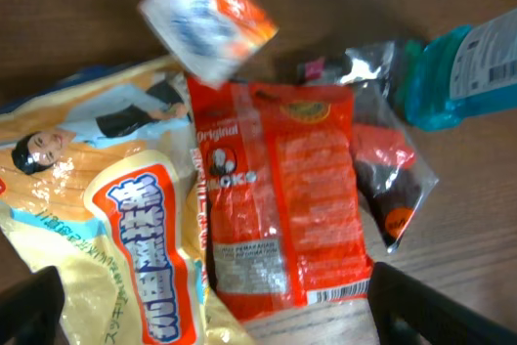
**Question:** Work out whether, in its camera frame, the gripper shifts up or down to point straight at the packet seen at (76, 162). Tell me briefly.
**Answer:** Looks like up.

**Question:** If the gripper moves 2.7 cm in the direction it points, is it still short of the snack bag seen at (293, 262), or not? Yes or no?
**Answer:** yes

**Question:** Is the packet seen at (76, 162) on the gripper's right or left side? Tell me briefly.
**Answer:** Should be left.

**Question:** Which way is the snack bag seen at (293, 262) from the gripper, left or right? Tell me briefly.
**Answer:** It's right for the snack bag seen at (293, 262).

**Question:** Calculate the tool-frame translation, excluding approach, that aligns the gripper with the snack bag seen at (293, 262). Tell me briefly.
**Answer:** Move the gripper 4.3 cm right and 5.2 cm down.

